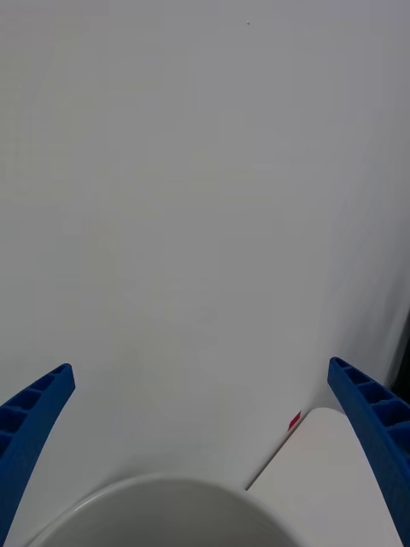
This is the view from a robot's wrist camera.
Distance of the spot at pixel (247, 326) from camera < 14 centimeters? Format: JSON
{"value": false}
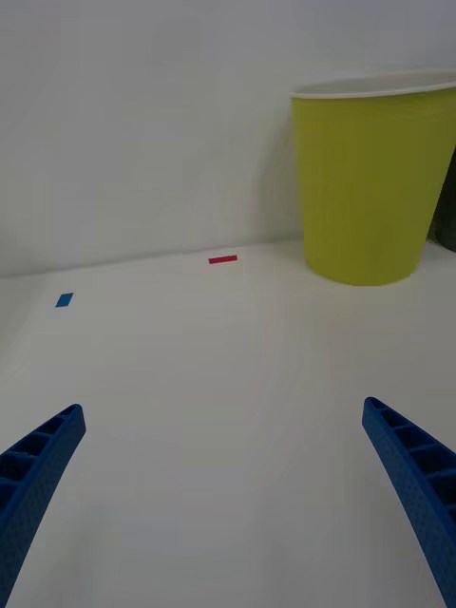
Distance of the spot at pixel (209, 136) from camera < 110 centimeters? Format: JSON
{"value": true}
